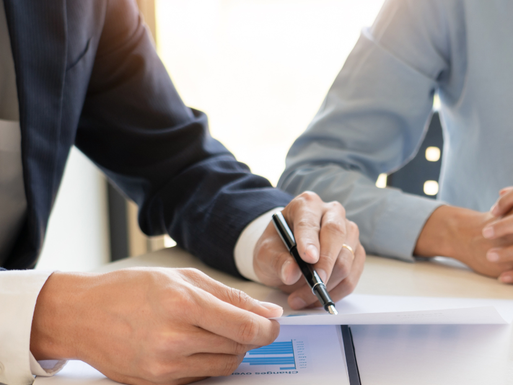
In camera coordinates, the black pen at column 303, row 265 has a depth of 30.1 inches.
